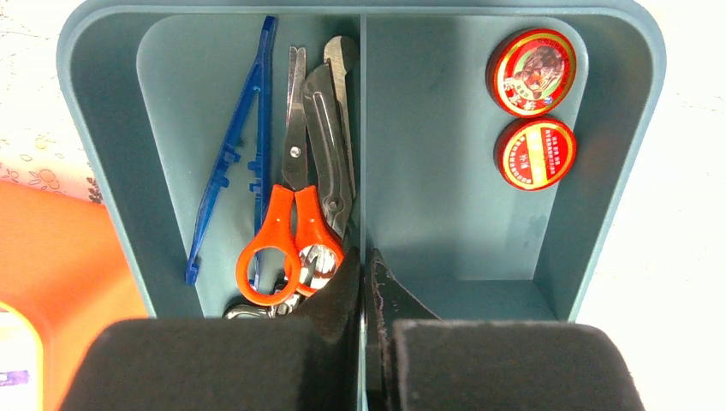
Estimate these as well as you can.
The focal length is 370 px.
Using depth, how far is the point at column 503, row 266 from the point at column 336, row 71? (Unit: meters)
around 0.105m
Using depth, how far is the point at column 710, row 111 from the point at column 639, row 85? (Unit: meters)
around 0.217m
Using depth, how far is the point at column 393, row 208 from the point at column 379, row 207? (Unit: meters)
around 0.005m
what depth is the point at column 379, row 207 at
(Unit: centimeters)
around 14.8cm
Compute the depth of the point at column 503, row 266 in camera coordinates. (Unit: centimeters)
around 15.9cm
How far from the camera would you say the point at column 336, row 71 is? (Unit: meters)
around 0.123m
